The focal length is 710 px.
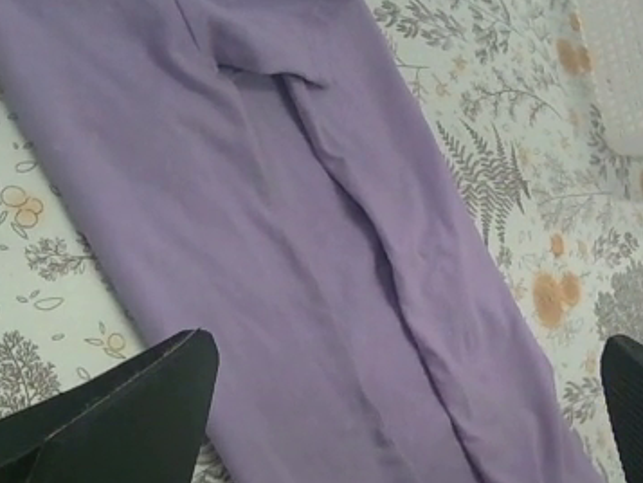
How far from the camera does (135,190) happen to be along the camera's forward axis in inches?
12.96

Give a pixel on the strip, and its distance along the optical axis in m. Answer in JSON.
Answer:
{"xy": [263, 218], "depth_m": 0.375}

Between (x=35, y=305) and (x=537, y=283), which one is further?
(x=537, y=283)

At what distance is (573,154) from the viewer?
0.638 meters

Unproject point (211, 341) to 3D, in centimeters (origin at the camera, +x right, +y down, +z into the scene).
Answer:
(-2.3, 2.1, 15.2)

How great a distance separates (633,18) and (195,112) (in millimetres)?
484

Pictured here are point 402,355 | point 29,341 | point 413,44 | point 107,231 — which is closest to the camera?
point 29,341

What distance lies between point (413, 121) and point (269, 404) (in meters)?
0.213

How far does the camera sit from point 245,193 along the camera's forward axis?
0.370 meters

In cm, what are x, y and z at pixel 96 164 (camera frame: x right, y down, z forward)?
(-9.6, -3.3, 32.0)

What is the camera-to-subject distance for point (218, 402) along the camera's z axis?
1.097 feet

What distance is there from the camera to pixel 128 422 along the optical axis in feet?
0.359

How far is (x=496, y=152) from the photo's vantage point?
1.794 feet

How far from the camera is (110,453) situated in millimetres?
103

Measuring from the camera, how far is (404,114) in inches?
18.23

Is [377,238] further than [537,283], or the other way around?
[537,283]

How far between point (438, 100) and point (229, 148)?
0.203m

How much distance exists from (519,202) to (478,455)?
0.690 feet
